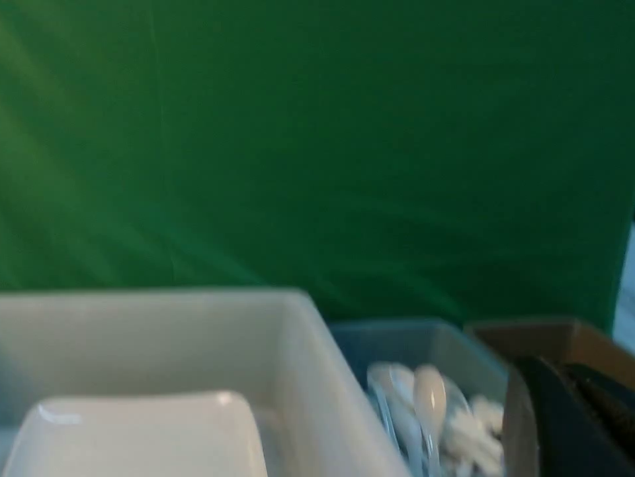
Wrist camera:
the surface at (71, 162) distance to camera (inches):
25.4
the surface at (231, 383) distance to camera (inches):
29.7
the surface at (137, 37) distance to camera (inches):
24.5
